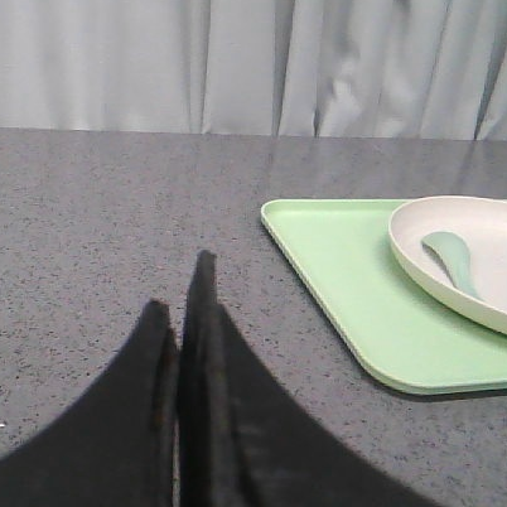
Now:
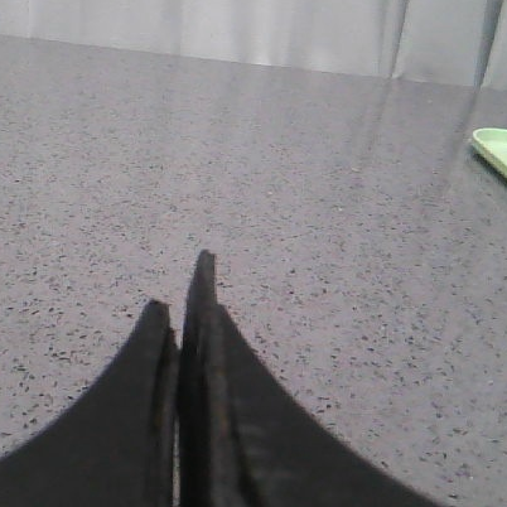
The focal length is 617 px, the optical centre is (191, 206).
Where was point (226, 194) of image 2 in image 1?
[36, 321]
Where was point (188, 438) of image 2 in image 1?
on the gripper
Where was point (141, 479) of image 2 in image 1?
on the gripper
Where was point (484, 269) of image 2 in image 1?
hidden
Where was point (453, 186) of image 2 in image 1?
[242, 270]
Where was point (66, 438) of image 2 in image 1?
on the gripper
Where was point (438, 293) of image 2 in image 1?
hidden
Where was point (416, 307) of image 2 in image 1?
hidden
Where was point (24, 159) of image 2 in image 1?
out of view
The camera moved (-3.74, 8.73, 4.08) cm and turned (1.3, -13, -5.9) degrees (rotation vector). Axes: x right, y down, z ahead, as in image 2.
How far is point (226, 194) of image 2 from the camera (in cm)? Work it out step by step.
Same point in image 1: (36, 321)
Lens distortion: small
Without the rotation = (36, 321) rotated by (-1.3, 13, 5.9) degrees = (167, 323)
Disparity in y = 323 − 194 = 129 px
Pixels from centre = 323 − 206 = 117 px
Depth = (focal length × move down − pixels from centre × move ahead) ÷ disparity = (617 × 8.73 − 117 × 4.08) ÷ 129 = (5386.41 − 477.36) ÷ 129 = 4909.05 ÷ 129 = 38.1 cm
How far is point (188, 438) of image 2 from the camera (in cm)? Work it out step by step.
Same point in image 1: it moves with the camera, so can't triangulate
Depth ≈ 10.1 cm
